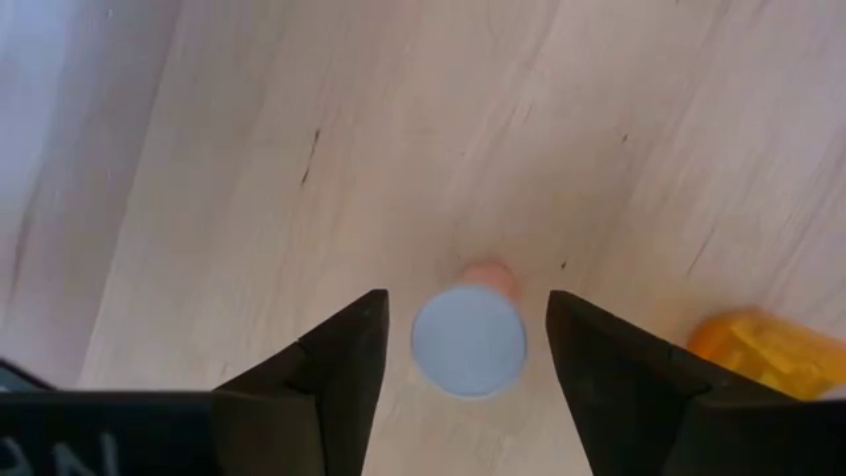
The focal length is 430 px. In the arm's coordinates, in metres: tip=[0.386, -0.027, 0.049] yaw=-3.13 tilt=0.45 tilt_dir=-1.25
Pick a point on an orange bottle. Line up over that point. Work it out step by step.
Orange bottle: pixel (764, 348)
Spot straight below the gripper: (466, 318)
Gap right in the picture ≈ 0.091 m
Gap up in the picture ≈ -0.013 m
Picture right, in the arm's axes = (cos(yaw), sin(yaw)) = (cos(-3.13), sin(-3.13)) = (-1.000, -0.012)
Picture up, in the arm's axes = (-sin(yaw), cos(yaw)) = (0.012, -1.000)
Move = gap right × picture right + gap up × picture up = 0.091 × (-1.000, -0.012) + (-0.013) × (0.012, -1.000) = (-0.091, 0.012) m
New position = tip + move = (0.386, -0.027) + (-0.091, 0.012) = (0.295, -0.015) m
Distance to move = √((-0.091)² + 0.012²) = 0.092 m
Lined up already (within 0.02 m)? 0.092 ≥ 0.02, so no
